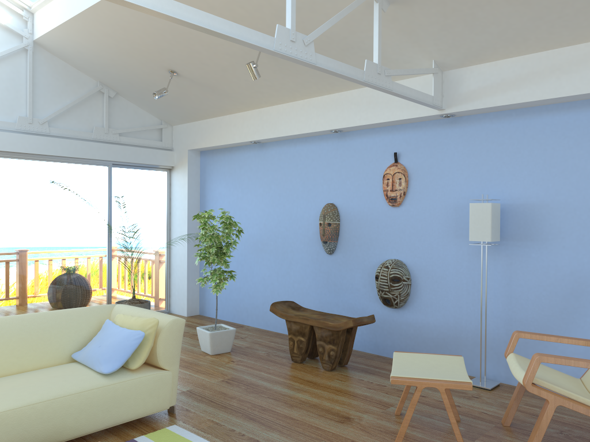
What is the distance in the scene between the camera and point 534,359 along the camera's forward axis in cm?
272

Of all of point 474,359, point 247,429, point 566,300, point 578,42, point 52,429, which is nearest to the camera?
point 52,429

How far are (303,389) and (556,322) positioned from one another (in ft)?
6.48

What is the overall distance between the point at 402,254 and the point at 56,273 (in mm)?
3907

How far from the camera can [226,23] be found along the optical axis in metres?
2.57

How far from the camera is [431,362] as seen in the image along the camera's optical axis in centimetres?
326

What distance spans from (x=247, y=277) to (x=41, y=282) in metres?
2.32

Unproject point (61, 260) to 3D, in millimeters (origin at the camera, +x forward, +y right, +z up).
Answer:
(5896, -2696, -462)

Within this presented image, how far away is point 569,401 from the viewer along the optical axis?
105 inches

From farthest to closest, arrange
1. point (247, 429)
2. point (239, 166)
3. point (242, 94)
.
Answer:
1. point (239, 166)
2. point (242, 94)
3. point (247, 429)

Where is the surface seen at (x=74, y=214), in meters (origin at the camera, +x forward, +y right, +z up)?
(6.00, -2.59, 0.08)

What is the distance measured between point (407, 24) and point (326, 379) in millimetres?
2854

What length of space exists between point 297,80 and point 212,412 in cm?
314

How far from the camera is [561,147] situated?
12.5 feet

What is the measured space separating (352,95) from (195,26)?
2690mm

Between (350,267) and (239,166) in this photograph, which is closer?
(350,267)

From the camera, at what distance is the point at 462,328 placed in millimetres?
4352

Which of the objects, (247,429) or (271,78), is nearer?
(247,429)

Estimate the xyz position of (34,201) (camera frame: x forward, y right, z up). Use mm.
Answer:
(5672, -2894, 221)

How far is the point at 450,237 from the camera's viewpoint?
14.5 feet

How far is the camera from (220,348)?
4912 millimetres

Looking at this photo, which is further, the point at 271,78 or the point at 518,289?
the point at 271,78

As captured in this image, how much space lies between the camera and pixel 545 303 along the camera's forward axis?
3902 mm
